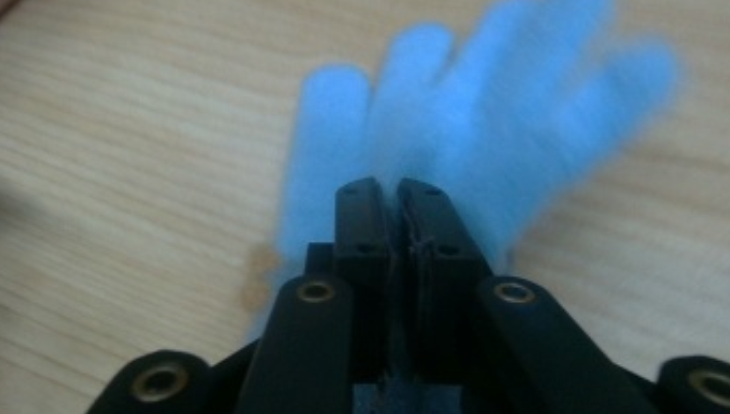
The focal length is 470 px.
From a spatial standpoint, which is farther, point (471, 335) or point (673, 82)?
point (673, 82)

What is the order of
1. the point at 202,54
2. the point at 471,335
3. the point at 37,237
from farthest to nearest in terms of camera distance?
the point at 202,54 → the point at 37,237 → the point at 471,335

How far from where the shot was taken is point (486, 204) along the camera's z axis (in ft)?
0.368

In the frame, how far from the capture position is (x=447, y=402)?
86mm

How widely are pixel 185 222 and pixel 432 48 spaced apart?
9.6 centimetres

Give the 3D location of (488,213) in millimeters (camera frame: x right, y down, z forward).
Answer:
(29, 1, 110)

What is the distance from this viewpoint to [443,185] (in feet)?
0.389

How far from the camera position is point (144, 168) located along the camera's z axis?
0.142 meters

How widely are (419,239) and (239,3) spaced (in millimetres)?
137

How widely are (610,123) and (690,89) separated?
0.039 metres

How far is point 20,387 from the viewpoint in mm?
113

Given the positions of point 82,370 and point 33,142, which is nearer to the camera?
point 82,370

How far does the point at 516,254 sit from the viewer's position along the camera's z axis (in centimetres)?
11.7

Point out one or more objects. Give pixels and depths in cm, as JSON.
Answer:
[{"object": "glove", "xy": [488, 123], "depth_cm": 13.0}]

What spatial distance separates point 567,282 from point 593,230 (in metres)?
0.017

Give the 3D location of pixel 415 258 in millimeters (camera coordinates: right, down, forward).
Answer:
(9, 9, 82)

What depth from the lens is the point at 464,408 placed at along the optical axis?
0.259ft

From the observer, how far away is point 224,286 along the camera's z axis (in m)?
0.123
